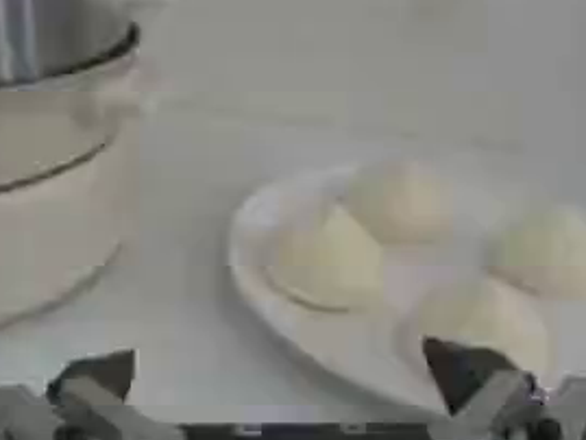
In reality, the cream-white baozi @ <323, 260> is 7.8 cm wide.
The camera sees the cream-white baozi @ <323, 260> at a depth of 46.7 cm.
